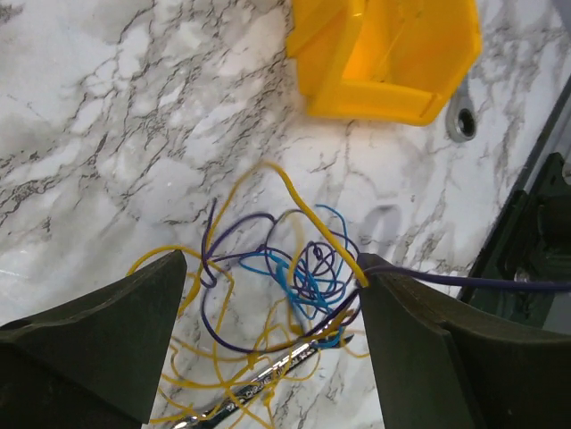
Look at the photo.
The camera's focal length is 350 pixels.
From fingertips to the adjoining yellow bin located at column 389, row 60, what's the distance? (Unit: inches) 9.4 inches
